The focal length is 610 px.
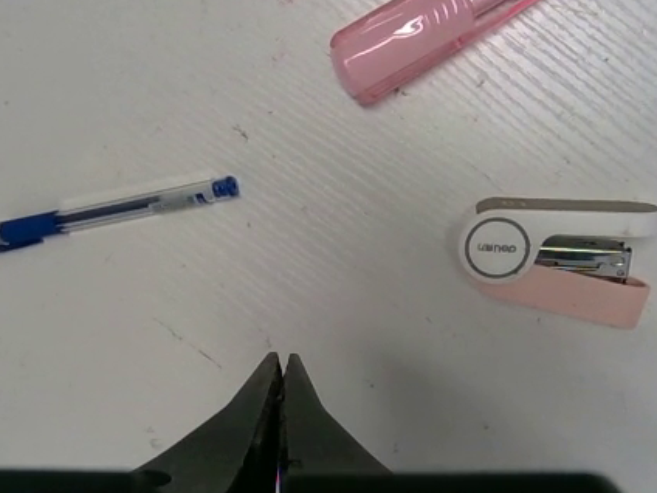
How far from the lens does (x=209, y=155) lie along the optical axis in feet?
0.818

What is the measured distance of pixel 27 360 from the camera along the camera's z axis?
290 millimetres

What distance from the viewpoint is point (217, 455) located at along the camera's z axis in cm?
8.4

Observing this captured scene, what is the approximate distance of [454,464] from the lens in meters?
0.252

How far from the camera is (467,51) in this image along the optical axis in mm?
222

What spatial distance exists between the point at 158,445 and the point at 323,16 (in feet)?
0.670

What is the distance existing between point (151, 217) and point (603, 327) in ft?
0.615

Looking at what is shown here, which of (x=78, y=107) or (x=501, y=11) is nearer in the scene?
(x=501, y=11)

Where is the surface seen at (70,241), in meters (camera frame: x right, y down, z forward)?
(-0.117, -0.002, 0.271)

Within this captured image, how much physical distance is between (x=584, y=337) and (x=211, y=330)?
153mm

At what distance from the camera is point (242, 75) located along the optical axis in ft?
0.789

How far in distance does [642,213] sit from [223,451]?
167 millimetres

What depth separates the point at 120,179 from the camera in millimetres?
260

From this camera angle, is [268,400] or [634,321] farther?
[634,321]

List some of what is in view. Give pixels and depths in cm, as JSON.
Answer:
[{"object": "pink highlighter", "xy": [456, 11], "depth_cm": 20.9}, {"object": "small pink stapler", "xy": [561, 259], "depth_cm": 20.8}]

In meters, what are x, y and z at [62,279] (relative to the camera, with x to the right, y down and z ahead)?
(-0.123, 0.016, 0.276)

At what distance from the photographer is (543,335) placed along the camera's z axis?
234 mm

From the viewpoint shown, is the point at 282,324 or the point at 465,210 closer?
the point at 465,210
